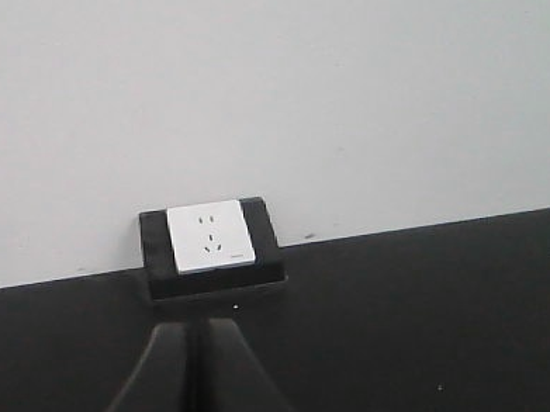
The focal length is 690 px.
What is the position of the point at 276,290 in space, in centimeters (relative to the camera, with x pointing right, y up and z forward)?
(0.1, -8.9, 73.6)

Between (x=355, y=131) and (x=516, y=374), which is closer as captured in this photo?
(x=516, y=374)

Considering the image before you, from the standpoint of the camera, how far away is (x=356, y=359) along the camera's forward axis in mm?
615

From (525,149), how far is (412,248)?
19.7 centimetres

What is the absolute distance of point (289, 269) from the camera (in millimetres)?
777

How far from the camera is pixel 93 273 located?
30.99 inches

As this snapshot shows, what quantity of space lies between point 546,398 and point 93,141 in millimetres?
486

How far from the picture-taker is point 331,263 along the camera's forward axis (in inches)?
31.02

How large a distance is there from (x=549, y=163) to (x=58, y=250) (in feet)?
1.972

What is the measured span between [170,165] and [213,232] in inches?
3.57

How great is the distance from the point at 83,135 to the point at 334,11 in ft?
0.982

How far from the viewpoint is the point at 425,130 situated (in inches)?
32.91

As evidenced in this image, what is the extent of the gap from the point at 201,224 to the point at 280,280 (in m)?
0.105

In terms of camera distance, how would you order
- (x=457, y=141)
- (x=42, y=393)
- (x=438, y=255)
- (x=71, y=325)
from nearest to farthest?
(x=42, y=393)
(x=71, y=325)
(x=438, y=255)
(x=457, y=141)

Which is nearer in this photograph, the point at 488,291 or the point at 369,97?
the point at 488,291

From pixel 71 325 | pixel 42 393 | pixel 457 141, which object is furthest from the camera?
pixel 457 141

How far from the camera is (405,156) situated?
842mm

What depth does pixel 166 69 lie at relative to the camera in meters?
0.726

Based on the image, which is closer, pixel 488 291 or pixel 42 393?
pixel 42 393

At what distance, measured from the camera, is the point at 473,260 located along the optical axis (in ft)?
2.562

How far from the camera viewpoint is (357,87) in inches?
31.25

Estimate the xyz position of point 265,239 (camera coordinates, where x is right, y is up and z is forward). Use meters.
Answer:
(-0.011, -0.037, 0.760)

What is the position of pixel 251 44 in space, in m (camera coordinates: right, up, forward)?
(-0.026, 0.173, 0.741)
